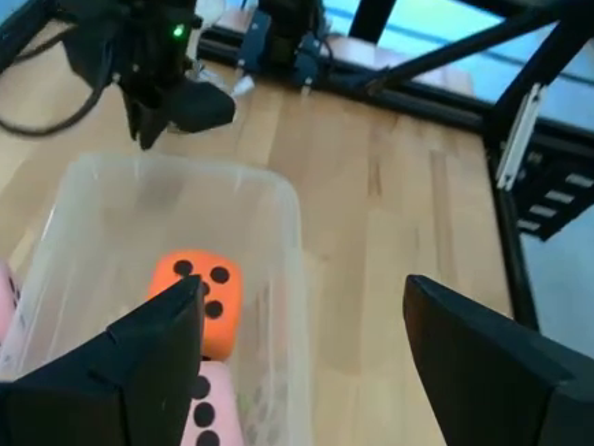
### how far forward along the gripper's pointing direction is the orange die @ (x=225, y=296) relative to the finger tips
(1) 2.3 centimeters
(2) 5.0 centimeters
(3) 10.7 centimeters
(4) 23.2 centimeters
(4)

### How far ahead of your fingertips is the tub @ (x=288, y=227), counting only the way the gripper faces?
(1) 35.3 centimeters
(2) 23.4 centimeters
(2)

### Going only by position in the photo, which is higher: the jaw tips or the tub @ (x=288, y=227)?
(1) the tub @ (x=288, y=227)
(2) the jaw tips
(1)

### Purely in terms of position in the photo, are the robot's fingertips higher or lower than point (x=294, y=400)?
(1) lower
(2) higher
(2)

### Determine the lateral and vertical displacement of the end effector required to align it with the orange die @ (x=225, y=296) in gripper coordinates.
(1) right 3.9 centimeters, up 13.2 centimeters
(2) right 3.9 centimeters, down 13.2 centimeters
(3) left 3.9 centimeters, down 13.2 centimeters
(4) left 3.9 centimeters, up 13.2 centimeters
(3)

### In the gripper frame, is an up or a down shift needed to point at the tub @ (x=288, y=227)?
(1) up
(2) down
(2)

